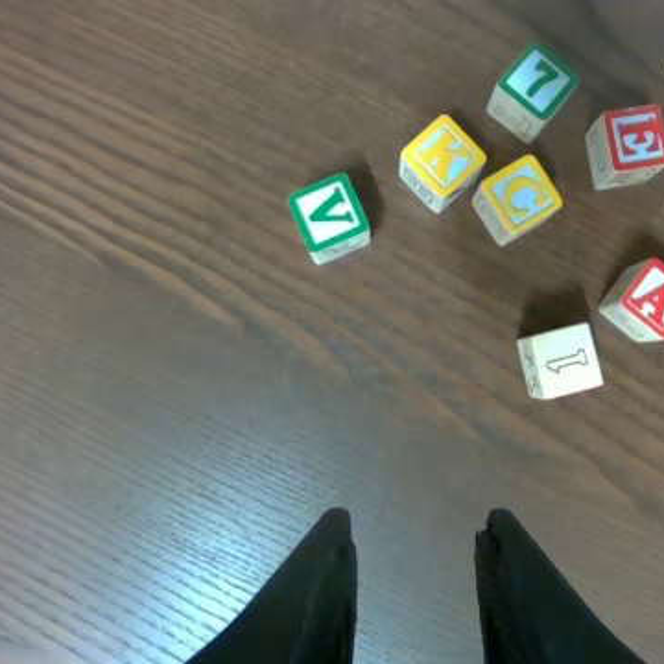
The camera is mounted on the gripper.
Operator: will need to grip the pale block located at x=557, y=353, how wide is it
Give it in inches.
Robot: Roughly 1.3 in
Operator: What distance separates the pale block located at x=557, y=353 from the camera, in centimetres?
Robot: Roughly 27.7 cm
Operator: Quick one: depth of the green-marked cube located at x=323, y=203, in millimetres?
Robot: Roughly 276 mm
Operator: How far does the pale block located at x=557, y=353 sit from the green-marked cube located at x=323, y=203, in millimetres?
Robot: Roughly 128 mm
